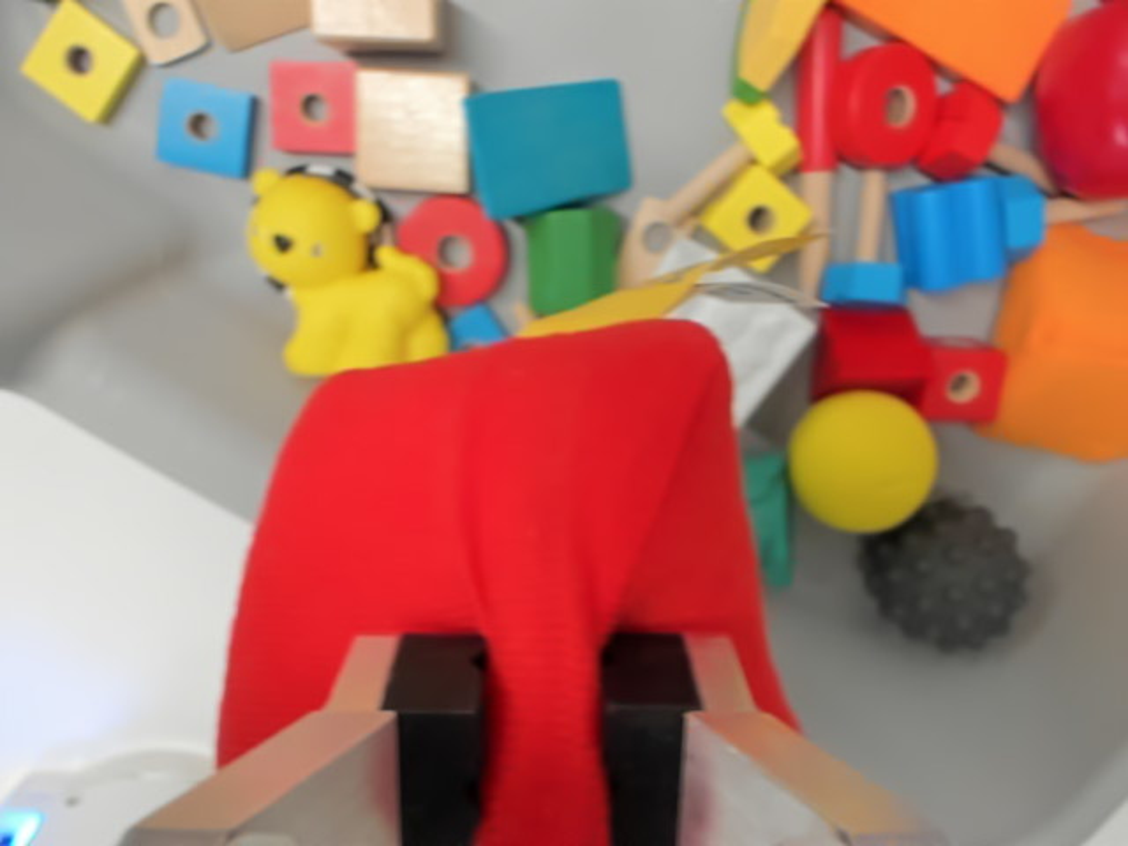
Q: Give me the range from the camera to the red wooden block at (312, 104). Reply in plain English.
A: Seen from the camera, the red wooden block at (312, 104) lies at a depth of 37.6 cm.
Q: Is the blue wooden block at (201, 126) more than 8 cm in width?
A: no
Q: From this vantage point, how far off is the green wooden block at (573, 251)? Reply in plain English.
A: Looking through the camera, the green wooden block at (573, 251) is about 36.1 cm away.
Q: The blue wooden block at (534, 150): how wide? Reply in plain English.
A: The span of the blue wooden block at (534, 150) from edge to edge is 4.4 cm.
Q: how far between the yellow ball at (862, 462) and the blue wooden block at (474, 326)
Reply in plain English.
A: In the real scene, the yellow ball at (862, 462) and the blue wooden block at (474, 326) are separated by 17.5 cm, point to point.
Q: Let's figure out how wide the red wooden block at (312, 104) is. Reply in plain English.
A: To fit around the red wooden block at (312, 104), the fingers should spread 3.5 cm.
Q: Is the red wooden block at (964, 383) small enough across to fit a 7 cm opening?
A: yes
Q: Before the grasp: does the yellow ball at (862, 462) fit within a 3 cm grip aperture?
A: no
